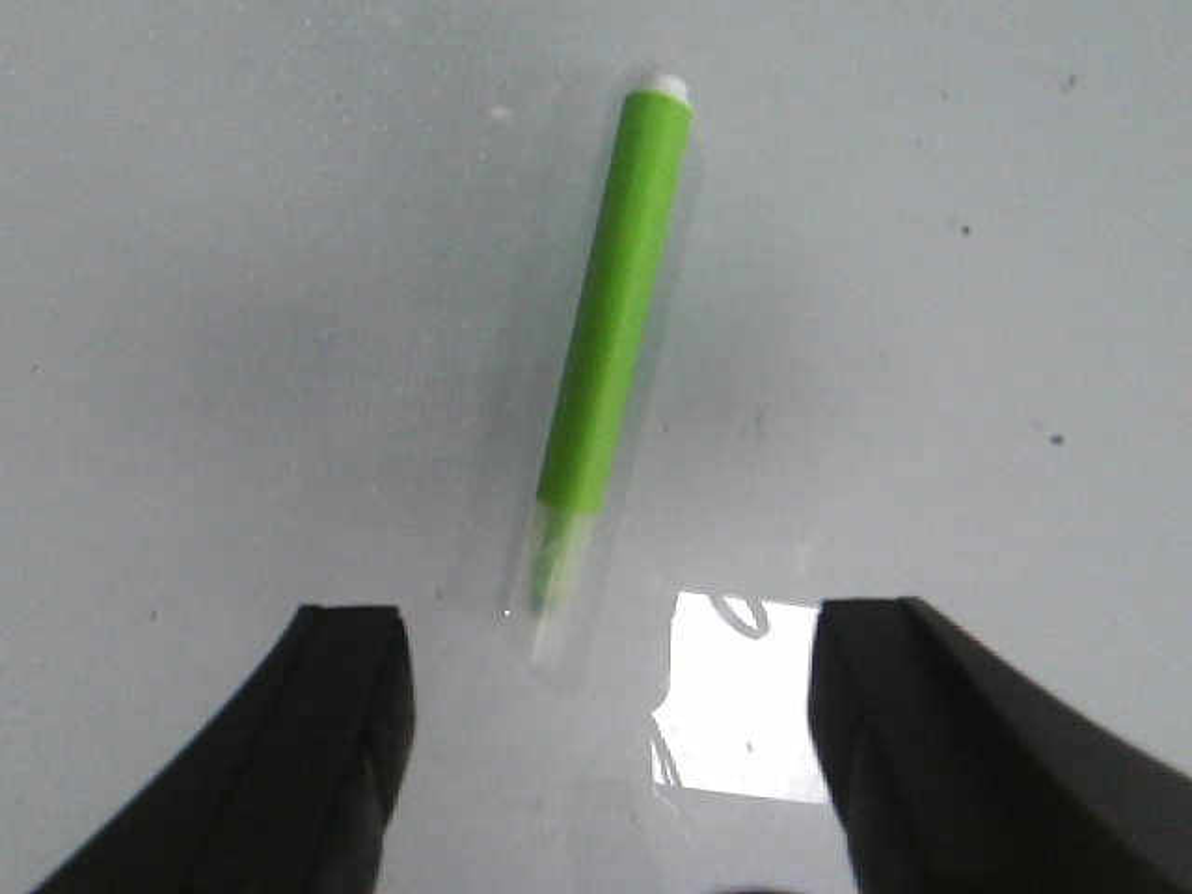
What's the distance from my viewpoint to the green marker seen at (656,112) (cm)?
Roughly 21 centimetres.
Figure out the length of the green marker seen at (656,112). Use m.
It comes to about 0.13 metres.
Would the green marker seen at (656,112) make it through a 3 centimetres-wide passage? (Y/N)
Y
